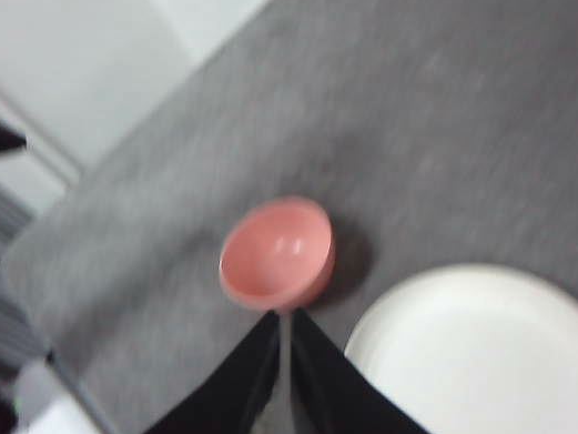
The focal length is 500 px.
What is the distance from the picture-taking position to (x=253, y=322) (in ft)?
1.69

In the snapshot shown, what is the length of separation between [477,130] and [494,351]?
250mm

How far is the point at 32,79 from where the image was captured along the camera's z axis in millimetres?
1346

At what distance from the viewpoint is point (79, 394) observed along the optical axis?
0.56m

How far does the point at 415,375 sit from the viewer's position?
1.347 feet

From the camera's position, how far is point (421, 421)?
391 mm

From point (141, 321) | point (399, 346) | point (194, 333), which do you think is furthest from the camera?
point (141, 321)

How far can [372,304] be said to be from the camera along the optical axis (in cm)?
47.1

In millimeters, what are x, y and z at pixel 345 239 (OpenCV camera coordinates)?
(60, 23, 530)

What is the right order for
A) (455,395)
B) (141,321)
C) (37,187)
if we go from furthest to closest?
(37,187) → (141,321) → (455,395)

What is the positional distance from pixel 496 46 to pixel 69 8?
114.5 centimetres

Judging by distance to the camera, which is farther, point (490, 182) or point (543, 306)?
point (490, 182)

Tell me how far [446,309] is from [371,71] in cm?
37.7

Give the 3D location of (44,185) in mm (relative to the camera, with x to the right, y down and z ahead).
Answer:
(-731, -93, 1494)

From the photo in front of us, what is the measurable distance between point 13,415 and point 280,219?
0.36 meters

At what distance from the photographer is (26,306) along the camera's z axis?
2.219 ft

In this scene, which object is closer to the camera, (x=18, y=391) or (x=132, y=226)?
(x=18, y=391)

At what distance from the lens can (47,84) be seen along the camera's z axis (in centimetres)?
137.1

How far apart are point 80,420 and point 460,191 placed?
0.46m

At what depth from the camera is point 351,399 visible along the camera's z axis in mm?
81

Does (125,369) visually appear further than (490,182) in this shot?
Yes

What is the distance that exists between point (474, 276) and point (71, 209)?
60.9cm

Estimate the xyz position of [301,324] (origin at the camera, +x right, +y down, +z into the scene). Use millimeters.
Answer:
(3, 24, 113)
